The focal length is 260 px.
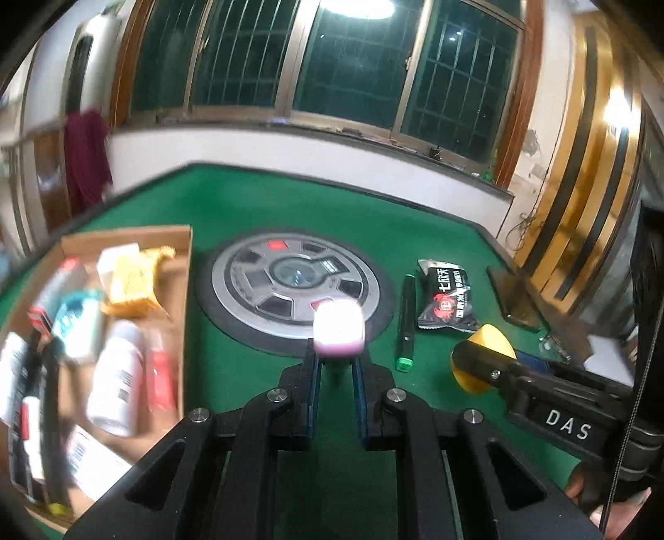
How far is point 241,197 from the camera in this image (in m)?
0.443

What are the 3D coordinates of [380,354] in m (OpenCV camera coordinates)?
(0.043, 0.064, 0.216)

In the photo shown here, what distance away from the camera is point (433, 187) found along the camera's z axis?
1.206 metres

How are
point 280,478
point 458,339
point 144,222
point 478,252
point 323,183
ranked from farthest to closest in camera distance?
1. point 323,183
2. point 478,252
3. point 144,222
4. point 458,339
5. point 280,478

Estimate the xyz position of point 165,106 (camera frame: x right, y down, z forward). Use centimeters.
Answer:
(-106.1, -111.5, 107.3)

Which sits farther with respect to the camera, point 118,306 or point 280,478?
point 118,306

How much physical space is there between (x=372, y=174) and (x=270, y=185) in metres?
0.823

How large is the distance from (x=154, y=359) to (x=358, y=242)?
12.49 inches

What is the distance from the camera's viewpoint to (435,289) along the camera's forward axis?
0.264 metres

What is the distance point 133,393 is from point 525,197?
1745 mm

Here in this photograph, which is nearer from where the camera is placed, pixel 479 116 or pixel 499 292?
pixel 499 292

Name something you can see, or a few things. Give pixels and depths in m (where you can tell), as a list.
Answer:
- yellow container (494, 339): 0.139 m
- green cap (404, 363): 0.201 m
- white bottle (118, 378)
- cardboard box (185, 266)
- yellow packet (133, 283): 0.168 m
- small pink-and-white block (338, 330)

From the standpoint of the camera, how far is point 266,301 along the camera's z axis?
0.237 metres

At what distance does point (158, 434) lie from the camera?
111 millimetres

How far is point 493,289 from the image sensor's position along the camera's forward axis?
1.195 feet

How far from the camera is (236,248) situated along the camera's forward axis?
30.0 centimetres

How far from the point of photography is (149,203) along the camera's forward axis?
365mm

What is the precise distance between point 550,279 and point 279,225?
1.514 meters
